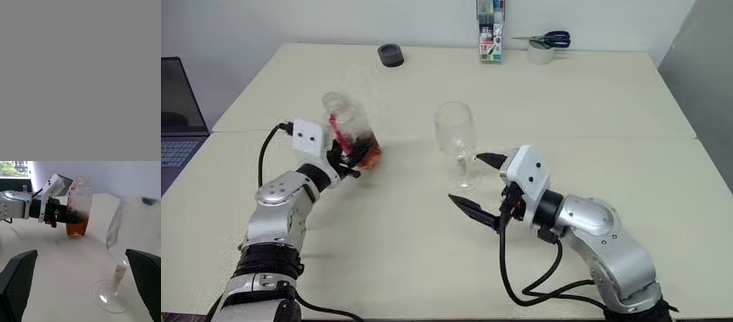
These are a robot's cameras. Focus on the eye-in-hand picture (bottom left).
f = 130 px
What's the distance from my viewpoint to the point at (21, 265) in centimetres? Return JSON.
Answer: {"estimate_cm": 7.0}
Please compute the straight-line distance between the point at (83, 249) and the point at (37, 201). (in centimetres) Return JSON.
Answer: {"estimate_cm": 17.6}
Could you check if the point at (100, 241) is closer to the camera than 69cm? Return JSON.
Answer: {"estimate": true}
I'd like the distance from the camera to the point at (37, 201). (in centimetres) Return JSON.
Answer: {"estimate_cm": 32.9}
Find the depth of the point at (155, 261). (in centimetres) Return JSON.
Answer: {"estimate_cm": 7.8}
